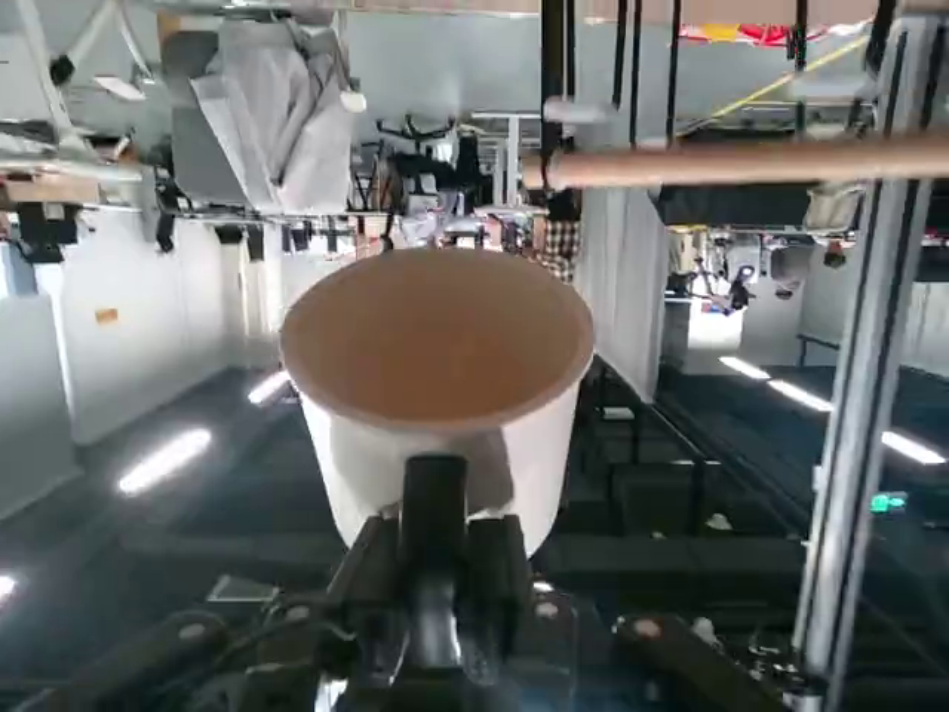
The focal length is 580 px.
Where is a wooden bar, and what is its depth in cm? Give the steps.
Pixel: (742, 162)
Endpoints: (747, 143), (749, 183)
Span in pixels = √((749 - 747)² + (183 - 143)²) = 40 px
Real span ≈ 1.4 cm
Distance = focal length × real span / span in pixels = 580 × 1.4 / 40 = 20.3 cm
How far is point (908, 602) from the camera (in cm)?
383.9
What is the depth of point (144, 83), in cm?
143.6
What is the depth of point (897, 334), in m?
0.573
